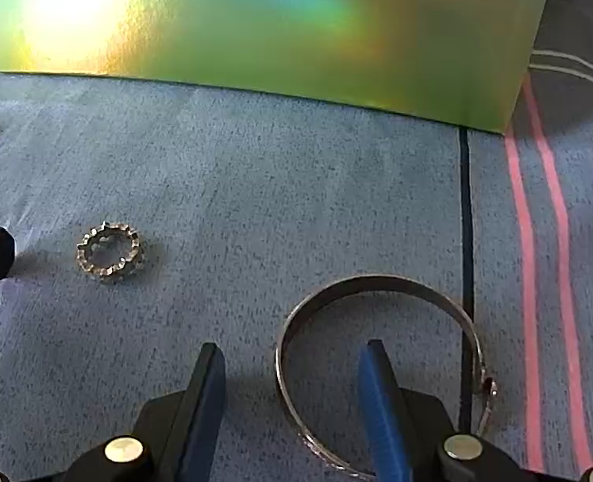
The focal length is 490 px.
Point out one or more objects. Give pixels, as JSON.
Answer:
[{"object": "bangle", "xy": [378, 284]}]

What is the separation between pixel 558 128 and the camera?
18.7cm

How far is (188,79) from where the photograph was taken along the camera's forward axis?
8.19 inches

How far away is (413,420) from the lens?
8.6cm

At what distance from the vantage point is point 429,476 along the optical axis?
0.072 metres

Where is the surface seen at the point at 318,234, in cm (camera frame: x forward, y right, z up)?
(15.9, 0.7, 0.2)

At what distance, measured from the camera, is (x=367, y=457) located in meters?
0.115

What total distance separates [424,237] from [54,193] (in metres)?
0.138

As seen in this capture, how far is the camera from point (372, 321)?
13.9 cm

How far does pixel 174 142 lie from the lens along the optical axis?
189 millimetres

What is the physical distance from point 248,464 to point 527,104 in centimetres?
18.8

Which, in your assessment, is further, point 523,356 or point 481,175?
point 481,175

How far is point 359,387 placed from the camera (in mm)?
121

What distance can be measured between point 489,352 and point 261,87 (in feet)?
0.460

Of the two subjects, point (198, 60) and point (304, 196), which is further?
point (198, 60)

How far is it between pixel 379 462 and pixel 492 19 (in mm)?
146

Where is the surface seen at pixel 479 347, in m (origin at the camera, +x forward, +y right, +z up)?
(0.131, 0.053, -0.031)
